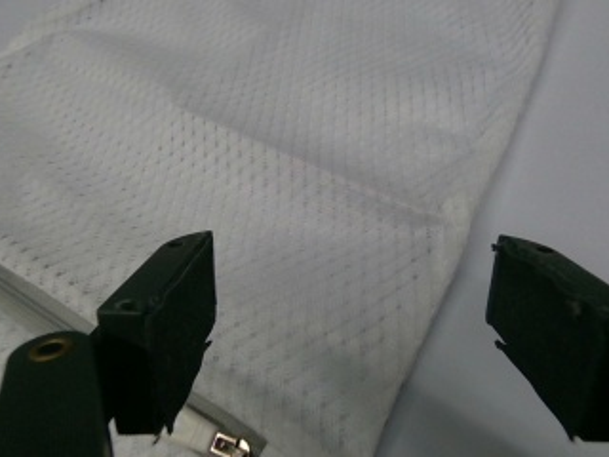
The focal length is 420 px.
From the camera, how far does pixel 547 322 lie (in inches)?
3.08

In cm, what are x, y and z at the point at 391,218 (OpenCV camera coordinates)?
(3.4, -0.4, 16.4)

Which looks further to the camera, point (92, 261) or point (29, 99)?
point (29, 99)

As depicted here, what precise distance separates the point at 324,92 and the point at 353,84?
0.049 feet

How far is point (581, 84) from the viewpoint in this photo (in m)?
0.189

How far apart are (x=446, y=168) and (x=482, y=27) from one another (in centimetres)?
9.9

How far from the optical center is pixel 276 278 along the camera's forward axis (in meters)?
0.155

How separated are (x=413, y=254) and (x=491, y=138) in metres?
0.068

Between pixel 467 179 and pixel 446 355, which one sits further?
pixel 467 179

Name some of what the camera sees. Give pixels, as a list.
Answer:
- mesh [309,191]

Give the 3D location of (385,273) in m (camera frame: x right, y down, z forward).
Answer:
(0.030, 0.016, 0.151)

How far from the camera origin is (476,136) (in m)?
0.180

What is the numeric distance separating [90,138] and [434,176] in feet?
0.546

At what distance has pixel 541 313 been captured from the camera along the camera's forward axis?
80 mm

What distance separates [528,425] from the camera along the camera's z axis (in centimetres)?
12.3

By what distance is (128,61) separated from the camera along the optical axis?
235 mm

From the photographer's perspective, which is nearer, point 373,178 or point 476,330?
point 476,330

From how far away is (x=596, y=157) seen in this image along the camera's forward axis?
169 millimetres
